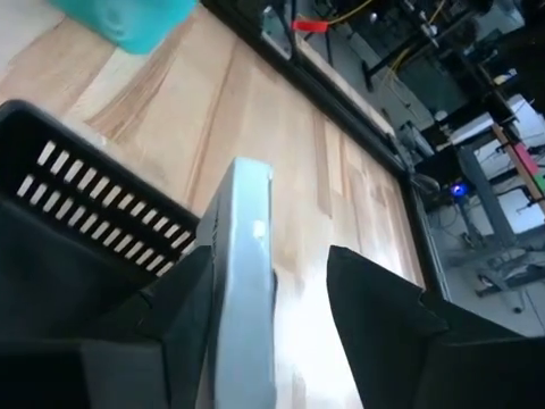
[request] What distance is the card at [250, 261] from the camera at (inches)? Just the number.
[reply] 4.0
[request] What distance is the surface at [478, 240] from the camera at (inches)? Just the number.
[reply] 131.8
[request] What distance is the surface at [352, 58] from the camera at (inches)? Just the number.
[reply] 162.4
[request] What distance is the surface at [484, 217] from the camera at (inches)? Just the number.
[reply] 136.5
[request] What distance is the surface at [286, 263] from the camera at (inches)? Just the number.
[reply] 12.3
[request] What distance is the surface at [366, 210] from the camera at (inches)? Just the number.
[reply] 18.8
